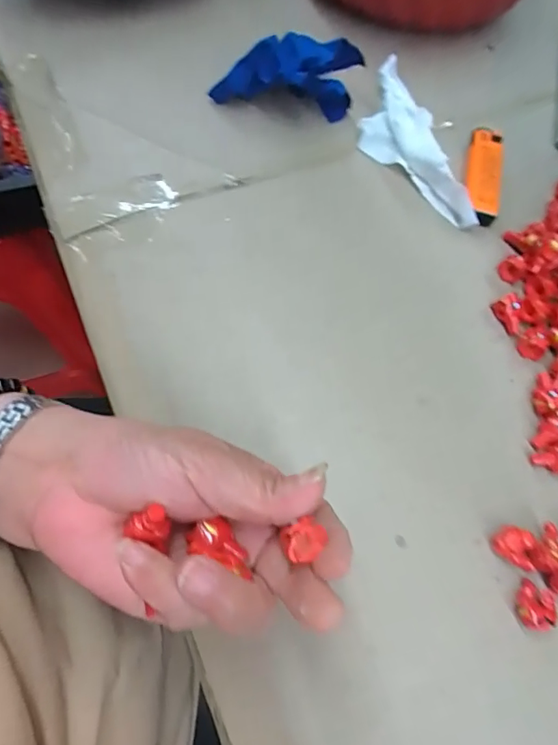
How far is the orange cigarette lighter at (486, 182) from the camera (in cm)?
34.3
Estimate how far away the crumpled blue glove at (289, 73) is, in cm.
35.2
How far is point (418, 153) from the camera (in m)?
0.333
